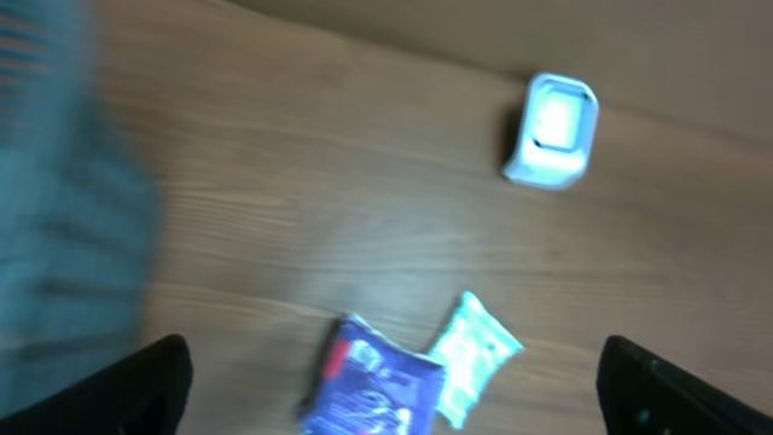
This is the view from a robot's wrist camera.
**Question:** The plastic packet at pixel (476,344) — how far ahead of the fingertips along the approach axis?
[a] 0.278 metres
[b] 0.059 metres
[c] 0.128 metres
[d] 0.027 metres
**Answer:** [a] 0.278 metres

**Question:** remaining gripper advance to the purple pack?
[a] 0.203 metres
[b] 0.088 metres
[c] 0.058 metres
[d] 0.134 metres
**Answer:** [a] 0.203 metres

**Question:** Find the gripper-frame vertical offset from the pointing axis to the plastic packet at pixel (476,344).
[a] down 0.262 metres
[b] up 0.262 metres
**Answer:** [a] down 0.262 metres

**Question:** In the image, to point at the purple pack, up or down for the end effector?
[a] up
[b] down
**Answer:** [b] down

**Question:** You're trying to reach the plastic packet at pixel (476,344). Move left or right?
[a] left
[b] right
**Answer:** [b] right

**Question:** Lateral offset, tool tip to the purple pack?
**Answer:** left 0.008 metres

